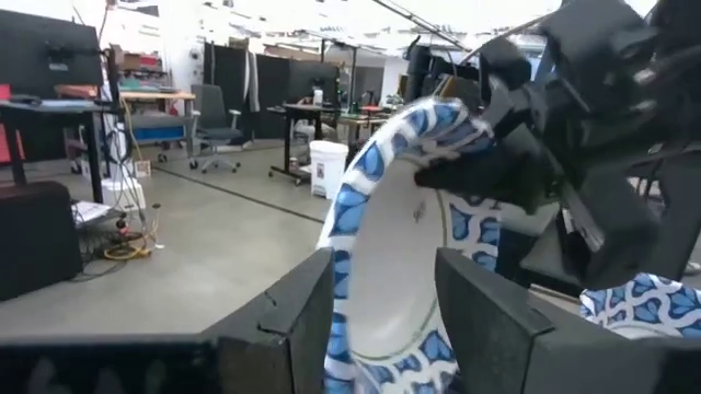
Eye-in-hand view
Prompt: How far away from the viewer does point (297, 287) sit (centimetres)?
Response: 7.7 cm

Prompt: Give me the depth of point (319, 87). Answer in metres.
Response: 4.402 m

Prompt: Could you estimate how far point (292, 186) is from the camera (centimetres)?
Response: 439.1 cm

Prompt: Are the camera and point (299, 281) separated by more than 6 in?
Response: no

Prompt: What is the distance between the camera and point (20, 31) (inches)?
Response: 83.8 in

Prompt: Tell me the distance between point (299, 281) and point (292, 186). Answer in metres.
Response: 4.378 m

